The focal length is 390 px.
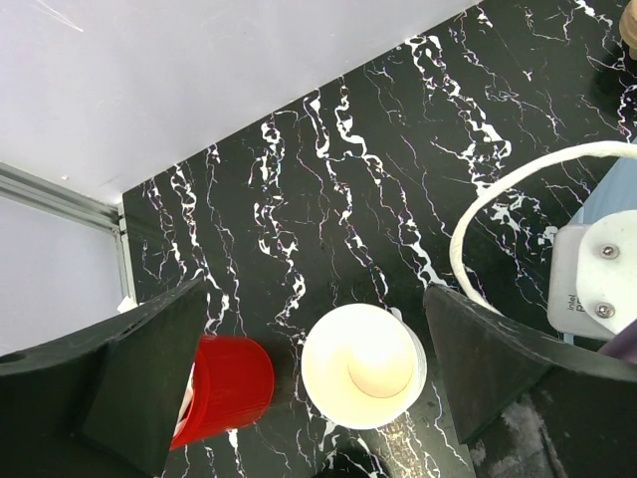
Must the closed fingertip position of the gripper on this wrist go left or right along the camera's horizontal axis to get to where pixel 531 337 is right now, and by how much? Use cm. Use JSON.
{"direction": "right", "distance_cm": 5.3}

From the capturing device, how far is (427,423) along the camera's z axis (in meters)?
0.40

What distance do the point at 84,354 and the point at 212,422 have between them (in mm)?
317

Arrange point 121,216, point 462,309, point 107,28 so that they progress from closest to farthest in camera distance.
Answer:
point 462,309 → point 107,28 → point 121,216

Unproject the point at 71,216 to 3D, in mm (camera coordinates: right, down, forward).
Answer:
(-380, -40, 587)

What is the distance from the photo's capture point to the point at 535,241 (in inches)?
15.99

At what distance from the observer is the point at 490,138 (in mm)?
451

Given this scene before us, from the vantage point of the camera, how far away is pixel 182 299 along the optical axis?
4.94 inches

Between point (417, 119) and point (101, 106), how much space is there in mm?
389

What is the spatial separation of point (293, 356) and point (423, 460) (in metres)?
0.18

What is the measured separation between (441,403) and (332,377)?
14.2 cm

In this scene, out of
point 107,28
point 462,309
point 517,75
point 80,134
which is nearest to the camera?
point 462,309

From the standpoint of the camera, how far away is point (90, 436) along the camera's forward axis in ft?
0.25

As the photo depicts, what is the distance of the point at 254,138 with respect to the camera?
0.57 m

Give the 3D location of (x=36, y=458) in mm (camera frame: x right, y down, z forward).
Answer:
(-48, 36, 65)

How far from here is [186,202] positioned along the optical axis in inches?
22.84

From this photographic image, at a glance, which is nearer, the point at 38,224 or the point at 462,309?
the point at 462,309

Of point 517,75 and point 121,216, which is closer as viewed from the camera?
point 517,75

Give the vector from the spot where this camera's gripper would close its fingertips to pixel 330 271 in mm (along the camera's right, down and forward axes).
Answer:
(15, 16, 326)

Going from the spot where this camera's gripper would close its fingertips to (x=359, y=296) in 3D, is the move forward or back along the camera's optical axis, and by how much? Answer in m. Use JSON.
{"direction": "forward", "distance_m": 0.305}

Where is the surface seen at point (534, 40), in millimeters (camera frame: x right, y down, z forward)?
(260, -245, 464)

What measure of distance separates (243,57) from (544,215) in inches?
15.36

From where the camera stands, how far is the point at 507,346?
8.7 centimetres

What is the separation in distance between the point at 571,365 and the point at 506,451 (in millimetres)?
28

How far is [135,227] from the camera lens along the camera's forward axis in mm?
603

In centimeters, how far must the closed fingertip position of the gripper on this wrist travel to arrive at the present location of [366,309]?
15.5

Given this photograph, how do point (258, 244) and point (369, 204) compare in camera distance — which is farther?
point (258, 244)
